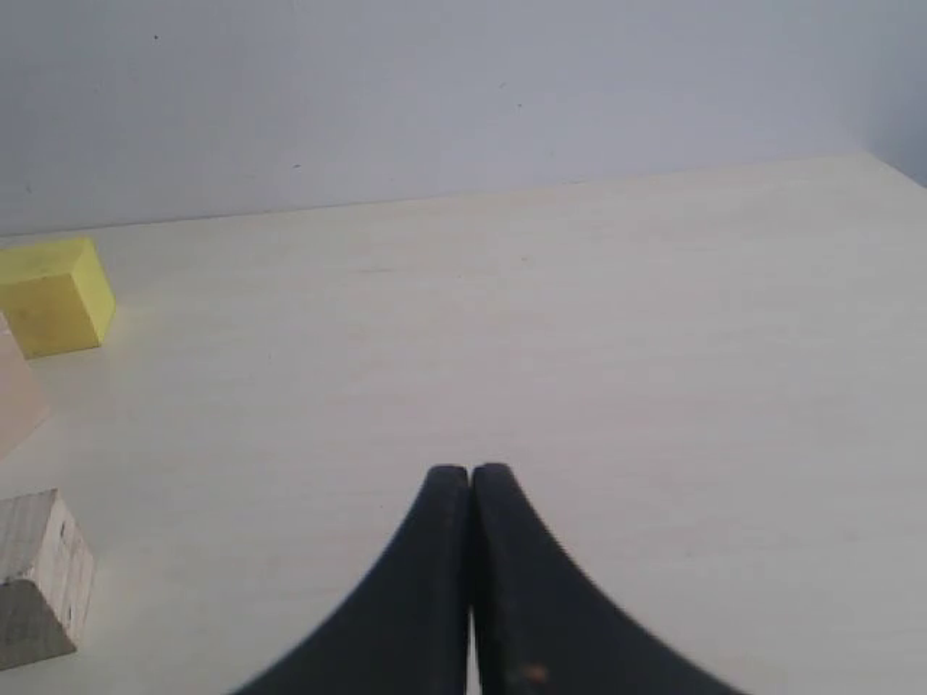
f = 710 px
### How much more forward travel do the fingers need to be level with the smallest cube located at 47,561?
The smallest cube located at 47,561 is 14.3 cm ahead.

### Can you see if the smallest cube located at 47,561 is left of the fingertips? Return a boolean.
True

